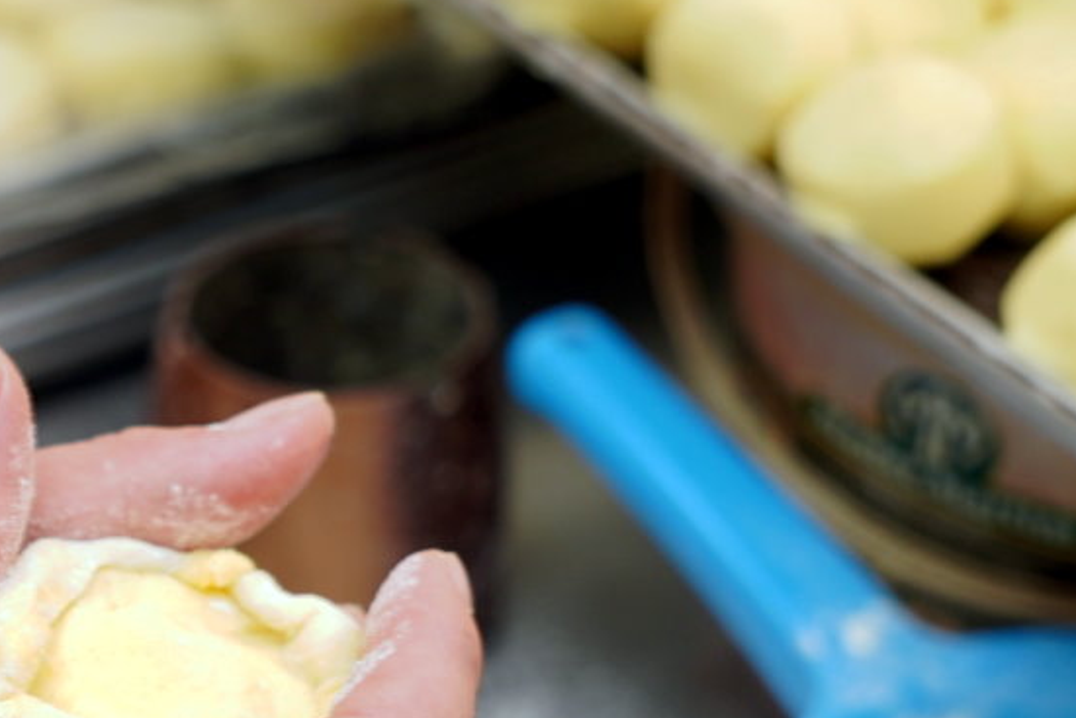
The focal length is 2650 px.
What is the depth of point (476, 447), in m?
0.609
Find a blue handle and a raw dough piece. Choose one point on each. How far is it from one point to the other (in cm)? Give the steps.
Blue handle: at (707, 505), depth ≈ 57.0 cm
Raw dough piece: at (141, 668), depth ≈ 42.4 cm
Offset in the image plane ≈ 12.1 cm
Depth offset = 57.0 - 42.4 = 14.6 cm
Total distance = sqrt(offset in the image plane^2 + depth offset^2) = sqrt(12.1^2 + 14.6^2) = 19.0 cm
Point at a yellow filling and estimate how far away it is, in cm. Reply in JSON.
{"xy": [173, 670], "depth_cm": 42.4}
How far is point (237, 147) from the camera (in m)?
0.695
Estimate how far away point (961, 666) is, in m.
0.544
